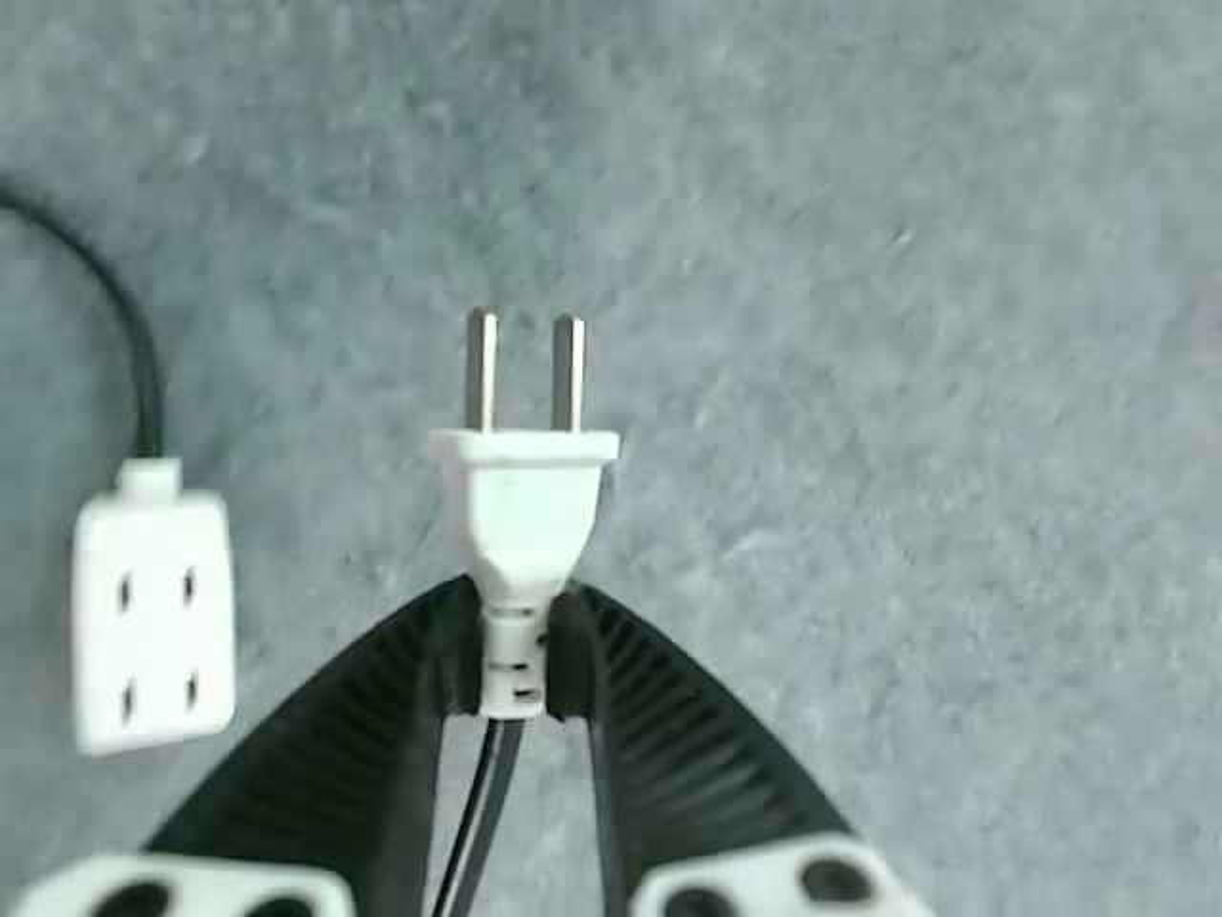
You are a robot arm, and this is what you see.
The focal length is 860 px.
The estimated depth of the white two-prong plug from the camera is 13cm.
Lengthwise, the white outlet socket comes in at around 6cm.
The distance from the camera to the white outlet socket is 19cm.
